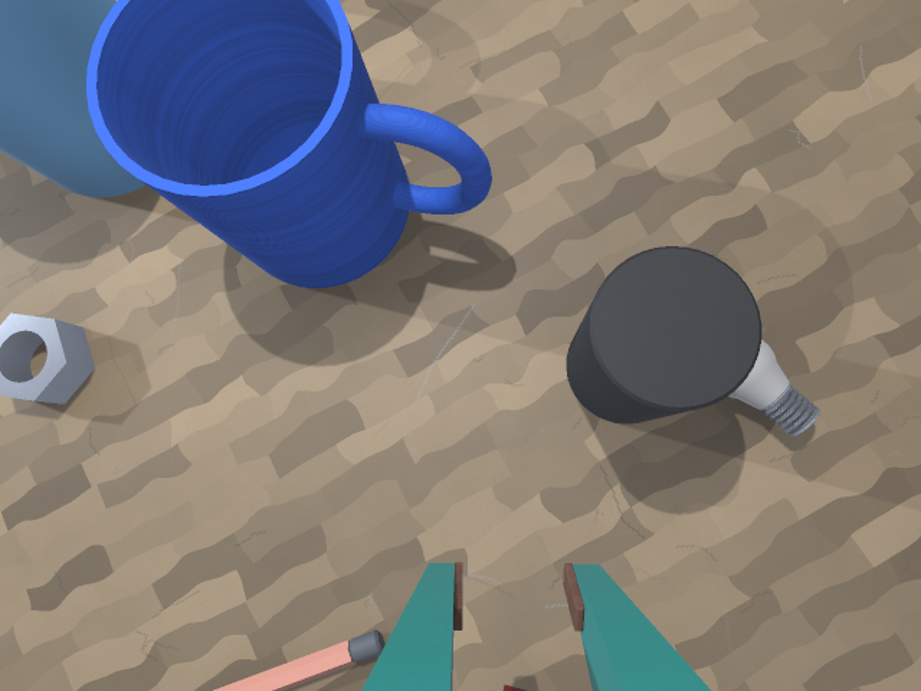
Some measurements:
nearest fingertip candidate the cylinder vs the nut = the cylinder
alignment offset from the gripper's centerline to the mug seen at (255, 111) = 9 centimeters left, 10 centimeters up
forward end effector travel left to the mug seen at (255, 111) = 15 centimeters
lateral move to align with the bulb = 10 centimeters right
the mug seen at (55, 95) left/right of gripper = left
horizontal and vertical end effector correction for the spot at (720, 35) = 10 centimeters right, 14 centimeters up
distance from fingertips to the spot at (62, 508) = 21 centimeters
